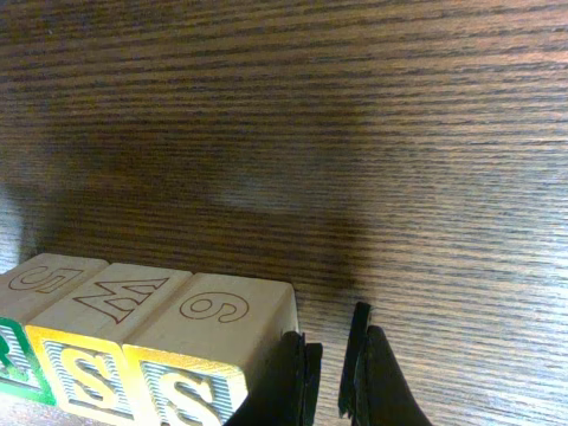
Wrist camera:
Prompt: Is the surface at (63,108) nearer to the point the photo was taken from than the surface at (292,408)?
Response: no

